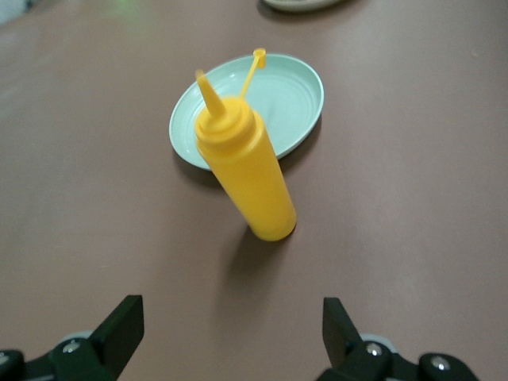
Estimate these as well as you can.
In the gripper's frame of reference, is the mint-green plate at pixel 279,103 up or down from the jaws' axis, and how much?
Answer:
Up 144 mm.
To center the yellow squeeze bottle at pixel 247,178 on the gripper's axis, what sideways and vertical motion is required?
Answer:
Right 6 mm, then up 63 mm.
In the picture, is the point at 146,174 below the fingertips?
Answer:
No.
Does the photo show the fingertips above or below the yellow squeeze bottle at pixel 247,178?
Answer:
Below.
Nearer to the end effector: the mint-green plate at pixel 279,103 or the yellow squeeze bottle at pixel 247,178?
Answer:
The yellow squeeze bottle.
